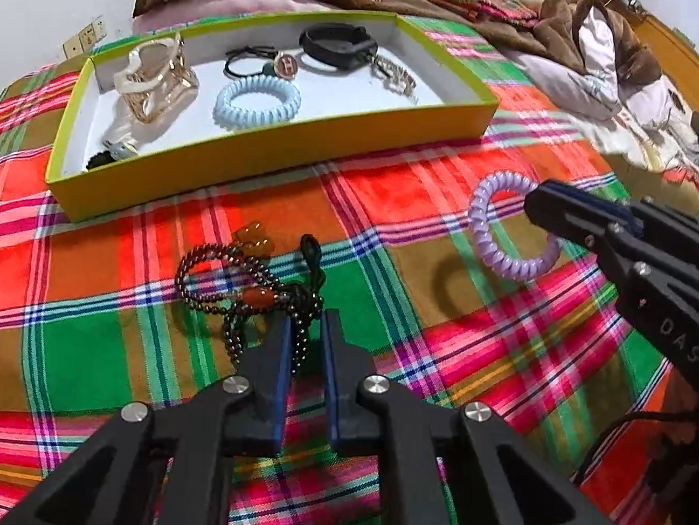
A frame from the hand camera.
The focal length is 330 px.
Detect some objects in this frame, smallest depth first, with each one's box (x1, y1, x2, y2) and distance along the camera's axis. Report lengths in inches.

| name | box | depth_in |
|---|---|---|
| black beaded bracelet | [175, 234, 326, 373] | 4.9 |
| light blue spiral hair tie | [213, 75, 301, 129] | 7.5 |
| black wristband | [300, 23, 378, 71] | 9.0 |

